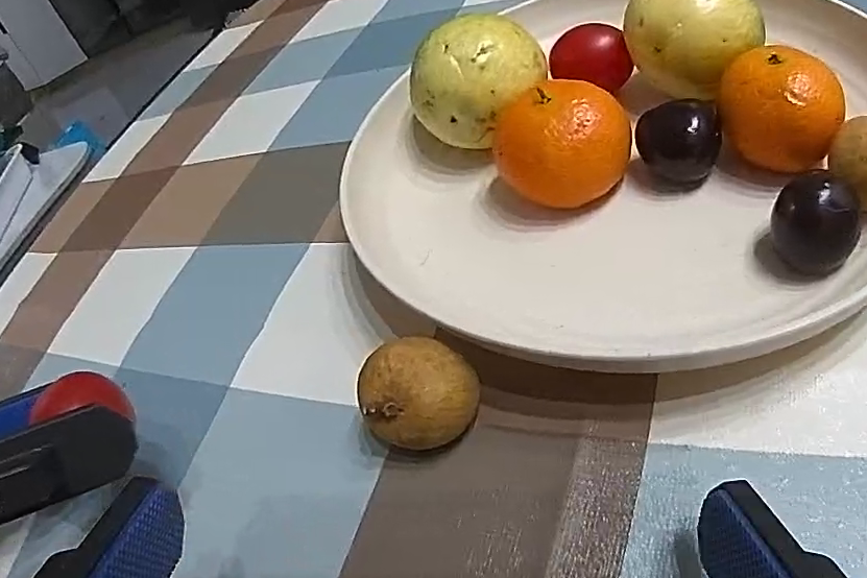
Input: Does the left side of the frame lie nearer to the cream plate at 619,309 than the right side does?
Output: No
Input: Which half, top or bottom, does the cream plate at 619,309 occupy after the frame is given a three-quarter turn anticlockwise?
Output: Bottom
